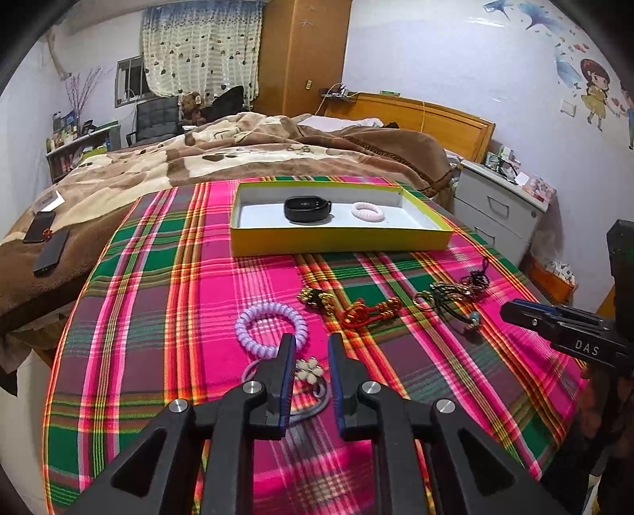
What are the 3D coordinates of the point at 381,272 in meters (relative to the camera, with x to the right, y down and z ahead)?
(0.071, -0.005, 0.252)

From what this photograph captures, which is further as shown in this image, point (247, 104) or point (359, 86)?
point (247, 104)

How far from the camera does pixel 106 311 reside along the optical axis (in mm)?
163

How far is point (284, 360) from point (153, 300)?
0.159 metres

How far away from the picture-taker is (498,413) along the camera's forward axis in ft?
0.419

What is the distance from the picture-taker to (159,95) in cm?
148.6

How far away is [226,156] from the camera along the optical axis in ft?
2.418

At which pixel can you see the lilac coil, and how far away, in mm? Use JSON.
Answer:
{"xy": [272, 323], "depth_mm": 186}

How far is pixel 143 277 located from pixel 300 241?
169 millimetres

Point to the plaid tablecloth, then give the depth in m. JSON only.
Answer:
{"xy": [167, 285], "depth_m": 0.201}

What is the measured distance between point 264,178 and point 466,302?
409 mm

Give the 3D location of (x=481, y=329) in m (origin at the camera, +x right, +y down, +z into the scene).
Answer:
(0.168, 0.053, 0.199)

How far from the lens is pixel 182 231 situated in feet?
0.904

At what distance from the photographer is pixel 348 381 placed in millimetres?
83

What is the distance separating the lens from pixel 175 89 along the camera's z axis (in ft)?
5.104

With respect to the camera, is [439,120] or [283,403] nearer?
[283,403]

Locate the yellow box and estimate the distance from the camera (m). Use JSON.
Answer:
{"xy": [337, 239], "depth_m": 0.256}

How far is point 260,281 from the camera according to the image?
0.726 feet

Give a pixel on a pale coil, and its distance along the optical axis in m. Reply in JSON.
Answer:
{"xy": [368, 211], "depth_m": 0.363}

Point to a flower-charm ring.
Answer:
(306, 370)

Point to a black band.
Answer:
(306, 209)

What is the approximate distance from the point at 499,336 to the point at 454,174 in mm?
892
